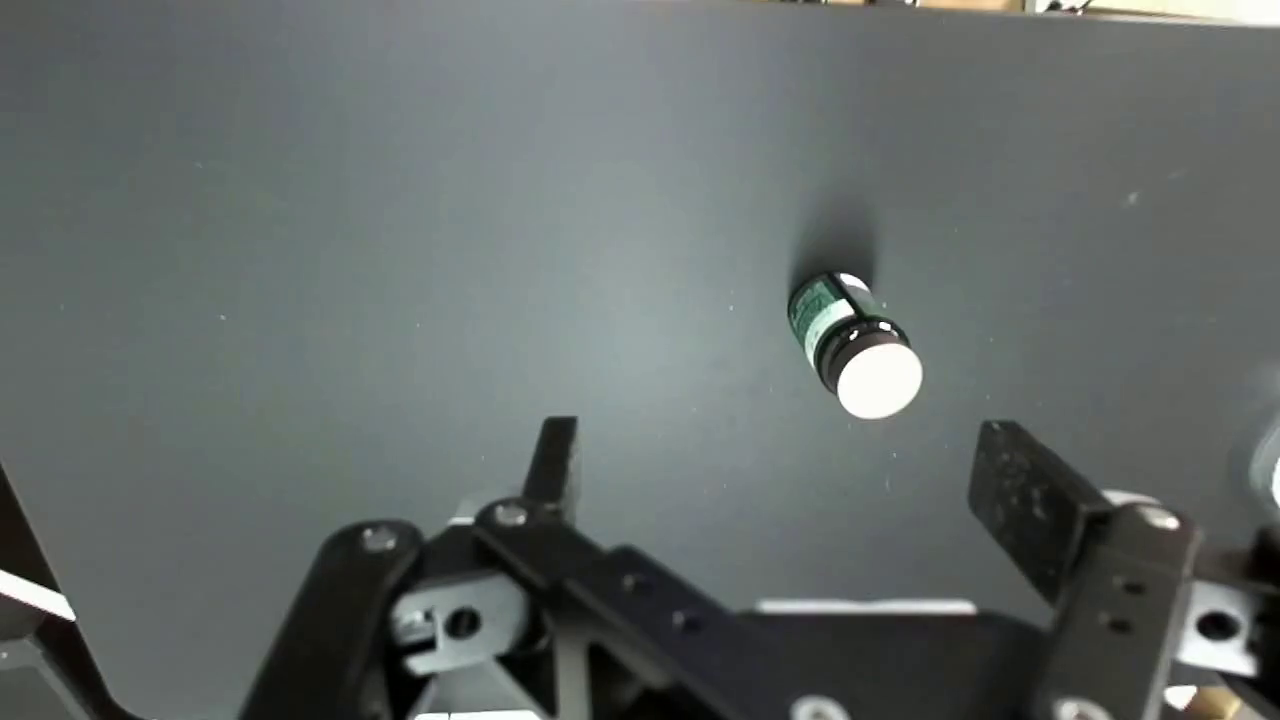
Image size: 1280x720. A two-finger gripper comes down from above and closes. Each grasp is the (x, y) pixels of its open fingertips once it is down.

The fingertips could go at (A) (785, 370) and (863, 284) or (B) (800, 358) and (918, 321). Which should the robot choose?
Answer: B

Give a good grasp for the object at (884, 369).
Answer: [[810, 390], [917, 324]]

